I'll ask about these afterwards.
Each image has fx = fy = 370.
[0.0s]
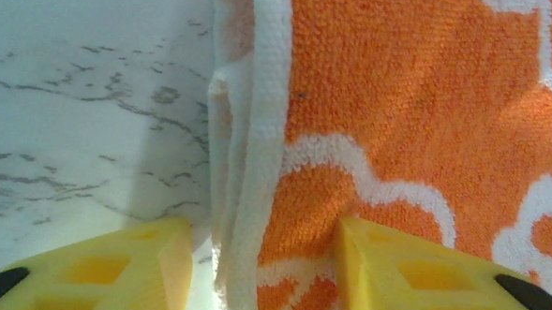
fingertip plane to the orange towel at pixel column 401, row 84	11 mm
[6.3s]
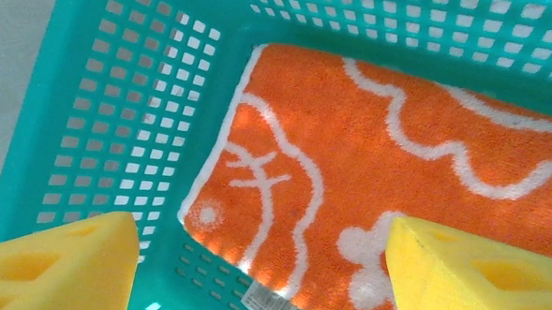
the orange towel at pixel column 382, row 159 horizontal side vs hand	right
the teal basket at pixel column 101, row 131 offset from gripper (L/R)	89 mm left
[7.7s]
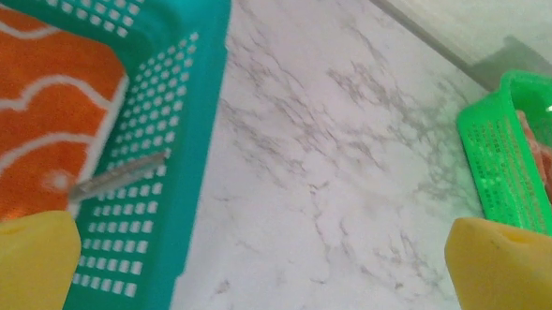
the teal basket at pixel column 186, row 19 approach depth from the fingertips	197 mm
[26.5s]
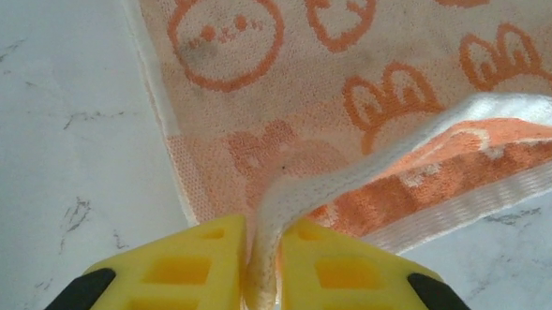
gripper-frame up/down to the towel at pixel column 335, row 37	24 mm up
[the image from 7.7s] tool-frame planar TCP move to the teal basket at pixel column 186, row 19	58 mm left, 6 mm up
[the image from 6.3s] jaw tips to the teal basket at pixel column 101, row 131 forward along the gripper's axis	101 mm
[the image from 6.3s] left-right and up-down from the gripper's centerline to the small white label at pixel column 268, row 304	3 mm right, 119 mm down
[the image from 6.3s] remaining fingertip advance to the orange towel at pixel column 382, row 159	83 mm
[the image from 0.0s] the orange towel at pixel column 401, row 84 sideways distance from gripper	32 mm right
